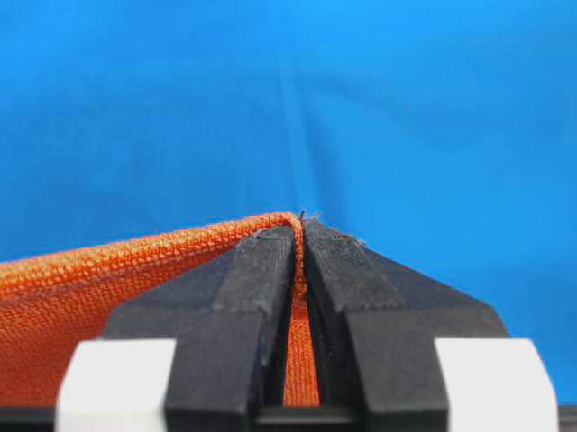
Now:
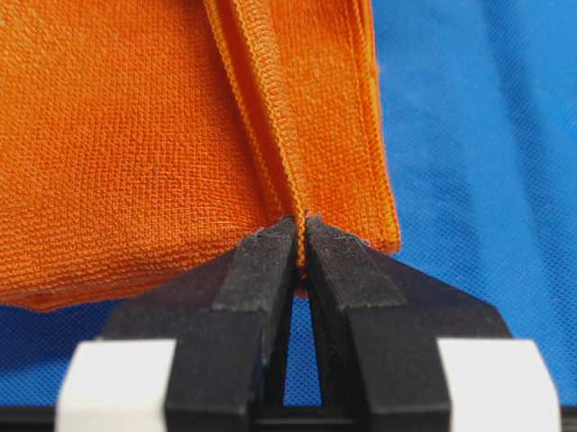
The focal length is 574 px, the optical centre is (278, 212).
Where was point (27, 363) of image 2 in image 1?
out of view
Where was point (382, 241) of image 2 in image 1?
out of view
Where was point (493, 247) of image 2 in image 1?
out of view
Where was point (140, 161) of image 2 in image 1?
out of view
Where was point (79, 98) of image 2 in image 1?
out of view
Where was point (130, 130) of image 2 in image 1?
out of view
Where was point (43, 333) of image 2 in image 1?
out of view
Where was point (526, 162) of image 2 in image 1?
out of view
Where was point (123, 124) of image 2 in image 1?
out of view
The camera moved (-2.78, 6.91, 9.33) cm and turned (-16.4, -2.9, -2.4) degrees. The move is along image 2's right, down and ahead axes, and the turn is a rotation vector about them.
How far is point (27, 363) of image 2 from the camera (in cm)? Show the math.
Same point in image 1: out of view, so can't triangulate
Depth by eye ≈ 18.8 cm
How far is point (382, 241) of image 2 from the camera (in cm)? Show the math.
Same point in image 1: out of view, so can't triangulate
Depth by eye ≈ 17.5 cm
